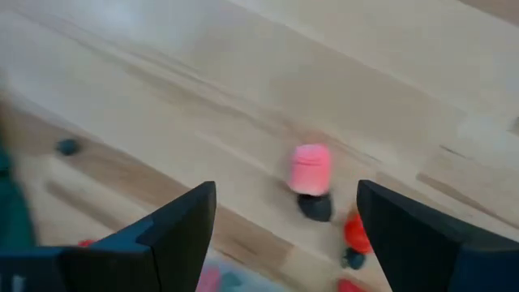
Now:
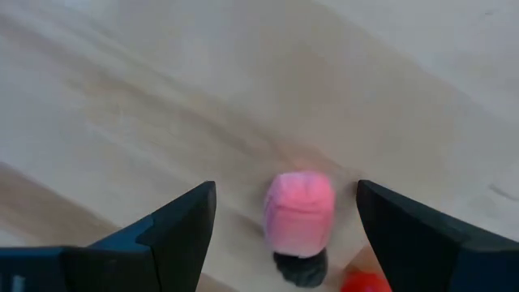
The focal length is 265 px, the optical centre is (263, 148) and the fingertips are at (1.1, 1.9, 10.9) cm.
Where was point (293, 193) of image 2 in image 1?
[304, 154]
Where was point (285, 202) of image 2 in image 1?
[299, 160]
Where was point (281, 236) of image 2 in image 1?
[297, 181]
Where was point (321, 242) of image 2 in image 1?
[324, 184]
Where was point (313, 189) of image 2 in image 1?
[317, 152]
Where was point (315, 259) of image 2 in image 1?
[322, 200]
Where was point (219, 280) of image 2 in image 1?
[258, 224]
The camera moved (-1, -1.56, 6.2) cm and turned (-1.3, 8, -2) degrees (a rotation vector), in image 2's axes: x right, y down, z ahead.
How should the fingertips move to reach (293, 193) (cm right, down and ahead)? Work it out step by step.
Same point in image 1: (304, 154)
Lens distortion: small
Without the rotation = (304, 154) rotated by (1.3, -8, 2) degrees = (267, 149)
Shift in y = 149 - 193 = -44 px
Pixels from centre = 149 - 148 = 1 px
Depth = (focal length * move down - pixels from centre * move ahead) / shift = (265 * (-1.56) - 1 * 6.2) / (-44) = (-413.4 - 6.2) / (-44) = -419.6 / (-44) = 9.5 cm
Right of the camera = (x - centre x) * depth / focal length = (293 - 263) * 9.5 / 265 = 1.1 cm
Down from the camera = (y - centre y) * depth / focal length = (193 - 148) * 9.5 / 265 = 1.6 cm
From the fingertips = (right, down, depth) - fingertips = (1.1, 1.6, 9.5) - (1.1, 1.9, 10.9) = (0.0, -0.3, -1.4) cm
Would closing now pinch that exact spot? yes
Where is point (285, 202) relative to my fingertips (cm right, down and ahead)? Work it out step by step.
Same point in image 1: (299, 160)
Lens distortion: small
Without the rotation = (299, 160) rotated by (1.3, -8, 2) degrees = (261, 154)
Shift in y = 154 - 202 = -48 px
Pixels from centre = 154 - 148 = 6 px
Depth = (focal length * move down - pixels from centre * move ahead) / shift = (265 * (-1.56) - 6 * 6.2) / (-48) = (-413.4 - 37.2) / (-48) = -450.6 / (-48) = 9.4 cm
Right of the camera = (x - centre x) * depth / focal length = (285 - 263) * 9.4 / 265 = 0.8 cm
Down from the camera = (y - centre y) * depth / focal length = (202 - 148) * 9.4 / 265 = 1.9 cm
From the fingertips = (right, down, depth) - fingertips = (0.8, 1.9, 9.4) - (1.1, 1.9, 10.9) = (-0.3, 0.0, -1.5) cm
Would closing now pinch that exact spot? yes
